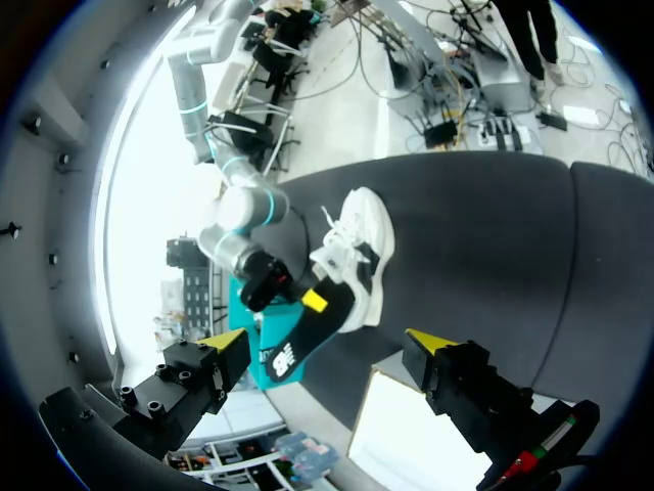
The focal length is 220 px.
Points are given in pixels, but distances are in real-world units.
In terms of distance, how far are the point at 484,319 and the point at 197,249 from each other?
2942 millimetres

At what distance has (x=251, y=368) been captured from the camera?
2.105ft

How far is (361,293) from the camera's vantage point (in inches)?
15.25

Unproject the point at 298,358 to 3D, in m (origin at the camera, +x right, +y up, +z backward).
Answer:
(-0.050, -0.180, -0.332)

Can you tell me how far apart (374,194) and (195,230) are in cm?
306.7

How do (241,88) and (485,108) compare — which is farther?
(241,88)

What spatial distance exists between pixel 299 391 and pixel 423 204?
8.039 feet

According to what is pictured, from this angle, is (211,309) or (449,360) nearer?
(449,360)

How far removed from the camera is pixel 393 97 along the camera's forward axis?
2.851 feet

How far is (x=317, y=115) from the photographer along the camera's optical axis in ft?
6.812

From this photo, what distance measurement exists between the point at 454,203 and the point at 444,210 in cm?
2.3

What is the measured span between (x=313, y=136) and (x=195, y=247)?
1990mm

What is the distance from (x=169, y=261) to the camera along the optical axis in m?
2.226

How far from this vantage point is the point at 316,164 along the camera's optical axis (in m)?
2.022

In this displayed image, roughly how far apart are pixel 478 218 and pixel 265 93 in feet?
13.294

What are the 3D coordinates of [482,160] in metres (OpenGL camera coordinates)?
(0.253, 0.151, -0.265)

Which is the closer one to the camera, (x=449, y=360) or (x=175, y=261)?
(x=449, y=360)

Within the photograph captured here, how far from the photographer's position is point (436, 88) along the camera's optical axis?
0.811 m

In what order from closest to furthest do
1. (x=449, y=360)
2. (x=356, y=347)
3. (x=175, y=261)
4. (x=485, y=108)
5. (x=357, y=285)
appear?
1. (x=449, y=360)
2. (x=357, y=285)
3. (x=356, y=347)
4. (x=485, y=108)
5. (x=175, y=261)

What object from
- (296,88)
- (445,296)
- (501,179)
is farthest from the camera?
(296,88)

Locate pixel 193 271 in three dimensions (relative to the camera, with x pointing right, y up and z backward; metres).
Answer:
(-1.790, -0.263, -2.461)

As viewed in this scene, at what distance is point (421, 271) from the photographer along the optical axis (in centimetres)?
35.8

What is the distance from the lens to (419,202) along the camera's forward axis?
1.200 feet
